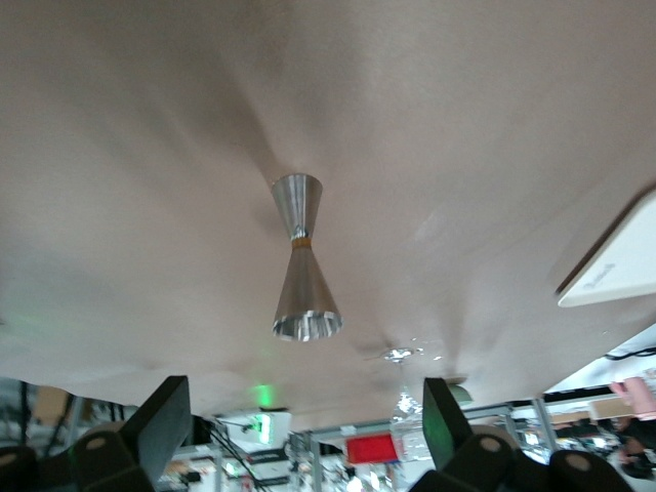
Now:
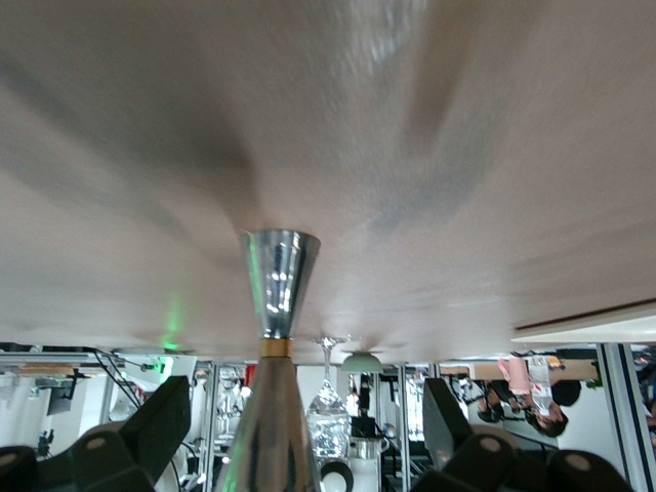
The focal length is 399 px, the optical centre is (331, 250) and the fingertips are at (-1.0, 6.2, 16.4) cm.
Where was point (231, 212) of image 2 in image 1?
[259, 165]
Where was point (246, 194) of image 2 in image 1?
[263, 145]
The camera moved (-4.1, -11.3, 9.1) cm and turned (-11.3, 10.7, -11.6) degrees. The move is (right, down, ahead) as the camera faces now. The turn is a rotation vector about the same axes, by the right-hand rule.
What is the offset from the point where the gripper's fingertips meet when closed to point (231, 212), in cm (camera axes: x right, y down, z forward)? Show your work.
Match in image 1: (259, 165)
Lens distortion: small
With the camera's turn undone = (259, 165) rotated by (11.3, -10.7, 11.6) degrees = (201, 48)
Shift in y = 48 − 212 = -164 px
Pixels from centre = 48 − 250 = -202 px
Depth = (focal length × move down − pixels from centre × move ahead) / shift = (399 × (-11.3) − (-202) × 9.1) / (-164) = (-4508.7 − (-1838.2)) / (-164) = -2670.5 / (-164) = 16.3 cm
Right of the camera = (x − centre x) × depth / focal length = (231 − 331) × 16.3 / 399 = -4.1 cm
Down from the camera = (y − centre y) × depth / focal length = (212 − 250) × 16.3 / 399 = -1.6 cm
From the fingertips = (right, down, depth) − fingertips = (-4.1, -1.6, 16.3) − (-1.0, 6.2, 16.4) = (-3.1, -7.8, -0.1) cm
Between the fingers? no
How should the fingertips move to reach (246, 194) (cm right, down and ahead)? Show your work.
Match in image 1: (263, 145)
Lens distortion: small
With the camera's turn undone = (263, 145) rotated by (11.3, -10.7, 11.6) degrees = (209, 26)
Shift in y = 26 − 194 = -168 px
Pixels from centre = 26 − 250 = -224 px
Depth = (focal length × move down − pixels from centre × move ahead) / shift = (399 × (-11.3) − (-224) × 9.1) / (-168) = (-4508.7 − (-2038.4)) / (-168) = -2470.3 / (-168) = 14.7 cm
Right of the camera = (x − centre x) × depth / focal length = (246 − 331) × 14.7 / 399 = -3.1 cm
Down from the camera = (y − centre y) × depth / focal length = (194 − 250) × 14.7 / 399 = -2.1 cm
From the fingertips = (right, down, depth) − fingertips = (-3.1, -2.1, 14.7) − (-1.0, 6.2, 16.4) = (-2.1, -8.3, -1.7) cm
Between the fingers? no
